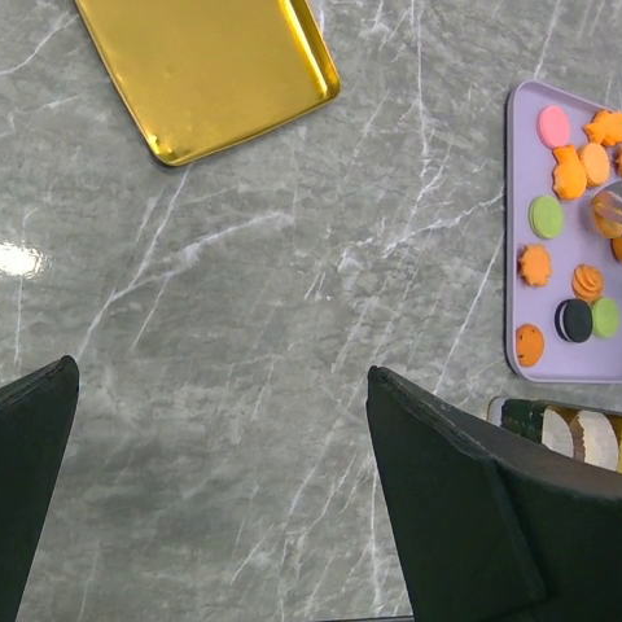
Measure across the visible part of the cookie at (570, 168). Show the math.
Real span: about 5.8 cm
Edges: (570, 145), (570, 198)
Span in the image = 198 - 145 = 53 px
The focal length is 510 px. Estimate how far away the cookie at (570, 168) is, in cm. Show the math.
Distance from the camera = focal length * real span / span in the image = 510 * 5.8 / 53 = 55.8 cm
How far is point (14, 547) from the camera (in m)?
0.110
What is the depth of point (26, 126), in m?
0.323
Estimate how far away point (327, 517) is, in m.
0.404
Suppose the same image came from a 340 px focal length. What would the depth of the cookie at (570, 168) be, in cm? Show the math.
Distance from the camera = focal length * real span / span in the image = 340 * 5.8 / 53 = 37.2 cm
